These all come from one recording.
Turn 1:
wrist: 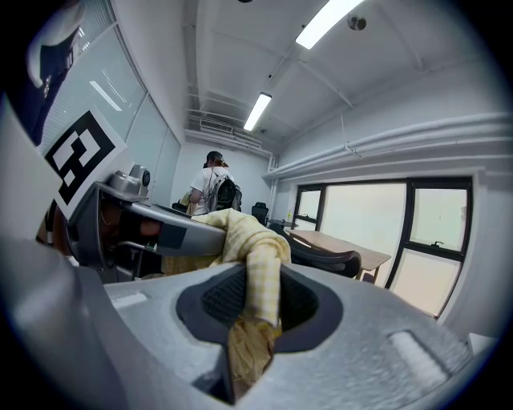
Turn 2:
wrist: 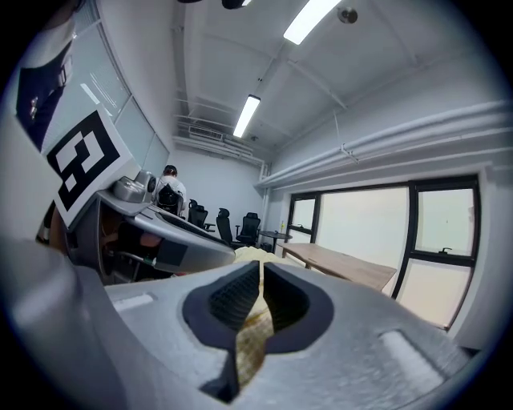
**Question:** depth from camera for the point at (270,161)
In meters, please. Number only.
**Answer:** 4.20

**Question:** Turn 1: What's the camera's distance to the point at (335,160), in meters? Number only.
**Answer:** 1.84

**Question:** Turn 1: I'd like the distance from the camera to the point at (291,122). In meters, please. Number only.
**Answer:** 2.91

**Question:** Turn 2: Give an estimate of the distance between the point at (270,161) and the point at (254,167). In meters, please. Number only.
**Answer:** 0.59

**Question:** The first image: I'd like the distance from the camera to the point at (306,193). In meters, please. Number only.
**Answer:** 3.38

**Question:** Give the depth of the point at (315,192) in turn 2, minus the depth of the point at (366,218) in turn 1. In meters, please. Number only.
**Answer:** 0.96

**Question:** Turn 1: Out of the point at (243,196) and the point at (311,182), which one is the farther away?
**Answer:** point at (243,196)

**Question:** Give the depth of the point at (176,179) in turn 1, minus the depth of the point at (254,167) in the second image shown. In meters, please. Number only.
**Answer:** -0.90

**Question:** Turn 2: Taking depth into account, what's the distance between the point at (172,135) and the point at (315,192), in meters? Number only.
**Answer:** 4.18

